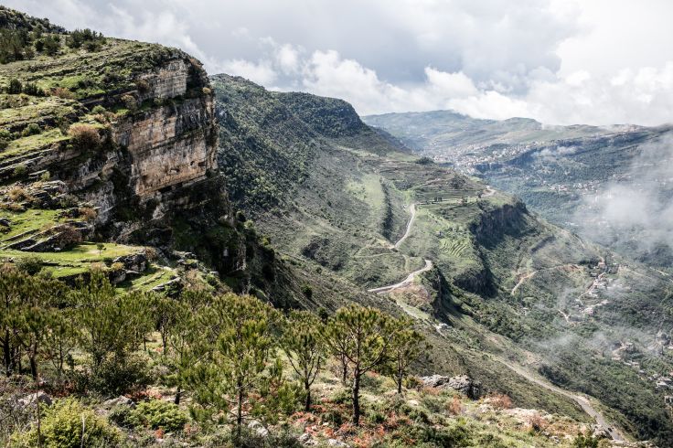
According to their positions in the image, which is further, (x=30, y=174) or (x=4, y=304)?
(x=30, y=174)

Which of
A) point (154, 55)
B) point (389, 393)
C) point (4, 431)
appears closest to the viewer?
point (4, 431)

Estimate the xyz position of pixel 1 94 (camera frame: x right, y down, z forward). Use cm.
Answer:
(-4640, -1791, 5919)

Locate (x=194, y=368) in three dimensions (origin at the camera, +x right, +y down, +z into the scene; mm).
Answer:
(-7266, 7359, 21844)

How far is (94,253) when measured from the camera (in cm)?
4656

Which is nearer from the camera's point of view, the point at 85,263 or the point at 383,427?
the point at 383,427

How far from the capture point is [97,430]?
18656 millimetres

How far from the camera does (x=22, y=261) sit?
39000mm

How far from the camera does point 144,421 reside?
74.3ft

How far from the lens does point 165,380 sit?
28.1 metres

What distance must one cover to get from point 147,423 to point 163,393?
6.11 m

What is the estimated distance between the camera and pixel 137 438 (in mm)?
20406

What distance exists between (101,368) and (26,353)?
449cm

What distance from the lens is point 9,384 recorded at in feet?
68.0

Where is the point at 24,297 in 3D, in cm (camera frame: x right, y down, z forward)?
(-1844, 435, 2525)

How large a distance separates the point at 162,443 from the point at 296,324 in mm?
16186

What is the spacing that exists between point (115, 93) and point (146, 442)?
63.9 metres

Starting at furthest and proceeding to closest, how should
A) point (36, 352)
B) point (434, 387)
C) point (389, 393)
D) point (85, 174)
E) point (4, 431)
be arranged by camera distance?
point (85, 174)
point (434, 387)
point (389, 393)
point (36, 352)
point (4, 431)

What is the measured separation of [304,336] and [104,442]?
13122 mm

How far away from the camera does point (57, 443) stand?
17.0 m

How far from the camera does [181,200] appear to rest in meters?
79.6

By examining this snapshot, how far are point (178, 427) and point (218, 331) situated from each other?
889cm

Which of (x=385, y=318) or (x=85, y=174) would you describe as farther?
(x=85, y=174)
